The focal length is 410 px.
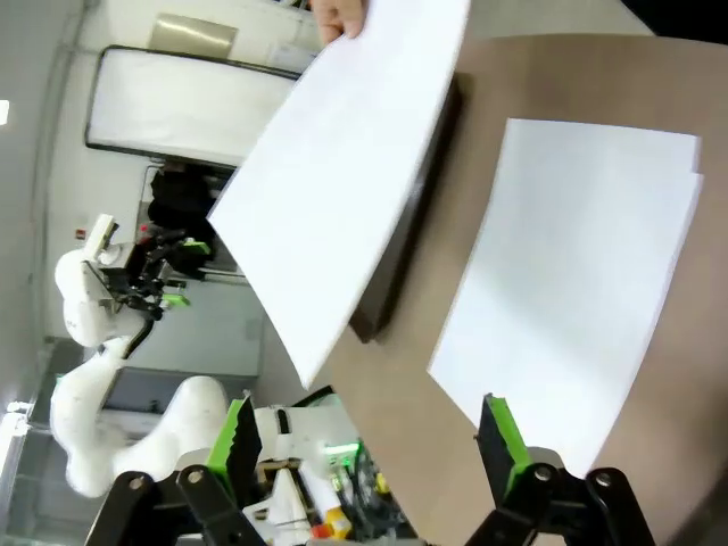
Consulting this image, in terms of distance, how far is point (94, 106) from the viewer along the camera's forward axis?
9.806 feet

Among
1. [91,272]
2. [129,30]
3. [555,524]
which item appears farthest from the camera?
[129,30]

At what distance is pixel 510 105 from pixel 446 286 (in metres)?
0.22

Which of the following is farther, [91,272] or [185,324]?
[185,324]

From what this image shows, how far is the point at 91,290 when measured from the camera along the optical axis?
55.3cm

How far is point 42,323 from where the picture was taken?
3.59 metres

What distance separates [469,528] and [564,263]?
29.3cm

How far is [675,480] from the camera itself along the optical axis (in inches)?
8.12

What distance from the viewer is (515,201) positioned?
0.39m

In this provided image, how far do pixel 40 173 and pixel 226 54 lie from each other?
220.2 cm

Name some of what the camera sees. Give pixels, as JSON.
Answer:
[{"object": "loose sheet", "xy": [329, 195]}]

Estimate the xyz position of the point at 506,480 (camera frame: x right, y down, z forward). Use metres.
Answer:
(0.037, 0.053, 0.097)

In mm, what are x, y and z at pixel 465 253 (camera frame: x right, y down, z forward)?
(108, -34, 445)

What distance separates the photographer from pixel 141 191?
3656mm

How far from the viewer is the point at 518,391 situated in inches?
14.07

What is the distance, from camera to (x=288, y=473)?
115.3 centimetres

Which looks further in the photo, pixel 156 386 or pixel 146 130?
pixel 156 386

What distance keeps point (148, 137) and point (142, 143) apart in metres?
0.08
